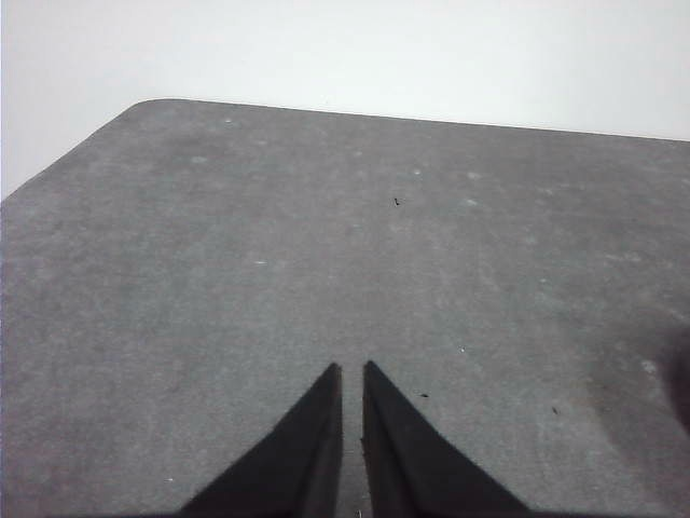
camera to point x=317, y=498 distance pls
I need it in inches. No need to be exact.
3 in.
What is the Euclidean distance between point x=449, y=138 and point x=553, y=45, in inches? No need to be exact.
7 in.
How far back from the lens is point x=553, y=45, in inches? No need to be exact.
26 in.
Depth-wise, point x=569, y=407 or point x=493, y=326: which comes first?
Point x=569, y=407.
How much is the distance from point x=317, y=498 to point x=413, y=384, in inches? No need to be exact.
8 in.
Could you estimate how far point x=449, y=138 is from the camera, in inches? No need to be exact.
26 in.
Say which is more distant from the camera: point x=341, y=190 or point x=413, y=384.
Point x=341, y=190.
